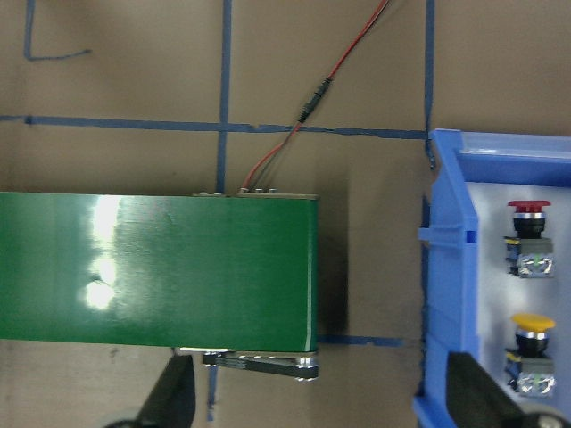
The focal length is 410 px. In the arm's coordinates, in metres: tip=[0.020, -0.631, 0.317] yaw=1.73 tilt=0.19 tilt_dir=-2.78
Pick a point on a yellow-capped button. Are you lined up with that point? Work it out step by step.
Yellow-capped button: pixel (533, 323)
Spot straight below the gripper: (311, 297)
Gap right in the picture ≈ 0.221 m
Gap up in the picture ≈ -0.030 m
Picture right, in the arm's axes = (cos(yaw), sin(yaw)) = (cos(1.73), sin(1.73)) = (-0.159, 0.987)
Picture up, in the arm's axes = (-sin(yaw), cos(yaw)) = (-0.987, -0.159)
Move = gap right × picture right + gap up × picture up = 0.221 × (-0.159, 0.987) + (-0.030) × (-0.987, -0.159) = (-0.006, 0.223) m
Goal = tip + move = (0.020, -0.631) + (-0.006, 0.223) = (0.014, -0.408) m
Length of the move = √((-0.006)² + 0.223²) = 0.223 m
Lined up (within 0.02 m)? 0.223 ≥ 0.02, so no
